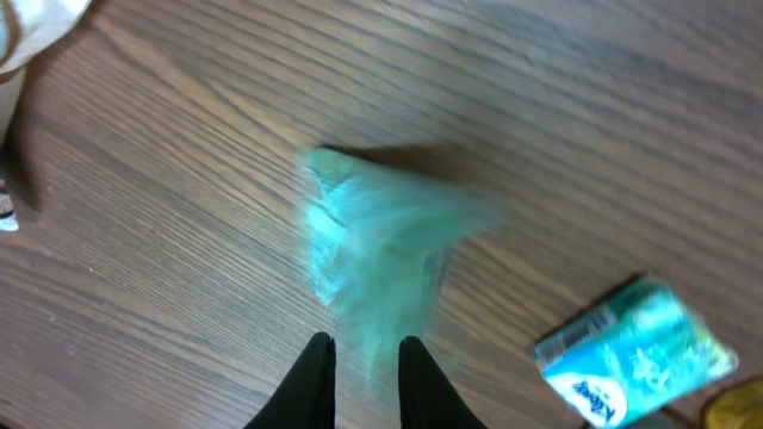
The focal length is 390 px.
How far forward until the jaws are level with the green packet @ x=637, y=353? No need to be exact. 0.07 m
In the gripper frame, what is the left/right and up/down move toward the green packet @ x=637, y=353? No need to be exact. right: 0.13 m, down: 0.07 m
